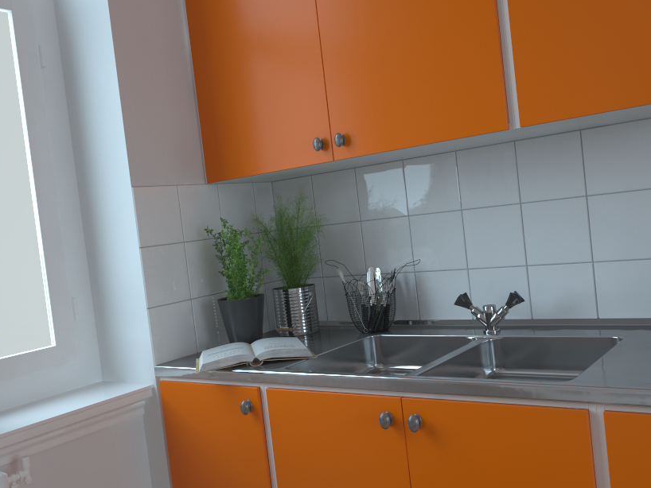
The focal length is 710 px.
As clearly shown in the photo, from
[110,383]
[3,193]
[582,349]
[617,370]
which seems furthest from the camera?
[110,383]

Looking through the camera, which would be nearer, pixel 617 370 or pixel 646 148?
pixel 617 370

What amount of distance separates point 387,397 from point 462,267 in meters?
0.72

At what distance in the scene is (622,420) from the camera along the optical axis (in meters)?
1.36

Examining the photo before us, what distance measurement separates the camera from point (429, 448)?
161cm

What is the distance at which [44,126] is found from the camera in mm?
2149

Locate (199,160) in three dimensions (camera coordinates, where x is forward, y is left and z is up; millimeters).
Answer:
(2354, 424, 282)

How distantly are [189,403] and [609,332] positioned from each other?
118 cm

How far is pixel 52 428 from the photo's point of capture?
6.09ft

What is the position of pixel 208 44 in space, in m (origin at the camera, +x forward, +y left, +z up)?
(2.29, 0.38, 0.65)

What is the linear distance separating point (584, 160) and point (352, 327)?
931mm

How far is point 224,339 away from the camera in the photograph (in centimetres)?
238

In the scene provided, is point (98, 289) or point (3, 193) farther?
point (98, 289)

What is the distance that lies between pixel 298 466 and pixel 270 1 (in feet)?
4.44

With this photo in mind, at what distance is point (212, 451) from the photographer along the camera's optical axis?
2.01m

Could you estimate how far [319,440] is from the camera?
179 cm

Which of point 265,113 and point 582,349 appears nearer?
point 582,349

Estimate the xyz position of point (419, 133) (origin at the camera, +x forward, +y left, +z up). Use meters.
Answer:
(1.89, -0.25, 0.29)

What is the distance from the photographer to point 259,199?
2583 millimetres

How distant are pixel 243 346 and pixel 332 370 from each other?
27 centimetres

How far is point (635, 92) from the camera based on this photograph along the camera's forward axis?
1590 mm

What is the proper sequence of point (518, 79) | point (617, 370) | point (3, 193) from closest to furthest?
1. point (617, 370)
2. point (518, 79)
3. point (3, 193)

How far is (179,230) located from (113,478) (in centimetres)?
79
